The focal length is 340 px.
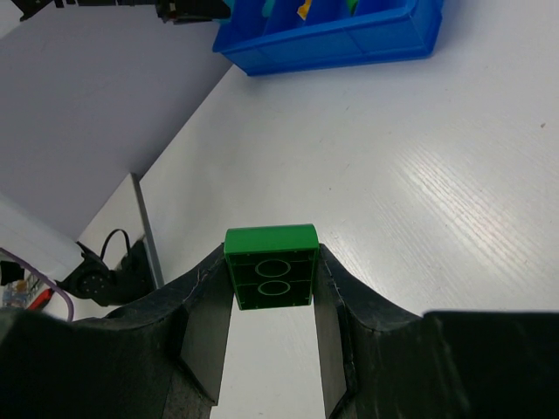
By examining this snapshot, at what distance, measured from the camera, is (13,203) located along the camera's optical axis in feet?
1.521

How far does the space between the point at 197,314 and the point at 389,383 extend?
53 millimetres

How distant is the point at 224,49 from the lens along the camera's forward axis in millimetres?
548

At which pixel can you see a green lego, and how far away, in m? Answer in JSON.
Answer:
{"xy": [269, 266], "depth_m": 0.127}

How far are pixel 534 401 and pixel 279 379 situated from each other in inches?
17.23

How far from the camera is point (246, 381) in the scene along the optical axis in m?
0.449

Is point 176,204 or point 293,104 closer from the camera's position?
point 293,104

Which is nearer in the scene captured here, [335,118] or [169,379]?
[169,379]

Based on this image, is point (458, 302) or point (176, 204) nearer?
point (458, 302)

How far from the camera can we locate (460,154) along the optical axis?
360mm

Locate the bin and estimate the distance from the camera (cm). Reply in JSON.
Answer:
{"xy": [349, 38], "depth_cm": 42.7}

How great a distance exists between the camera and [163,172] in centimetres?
72.6

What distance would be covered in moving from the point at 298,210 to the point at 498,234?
240mm

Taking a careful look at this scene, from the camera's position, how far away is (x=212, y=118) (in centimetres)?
66.6

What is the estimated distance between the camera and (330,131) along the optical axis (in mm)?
477

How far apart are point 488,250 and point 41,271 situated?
0.582 meters

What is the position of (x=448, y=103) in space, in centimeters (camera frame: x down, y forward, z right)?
(-11.7, 38.4, 18.2)

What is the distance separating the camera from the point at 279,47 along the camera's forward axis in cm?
50.0

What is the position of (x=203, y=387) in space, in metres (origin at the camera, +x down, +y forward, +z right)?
(0.047, 0.089, -0.022)
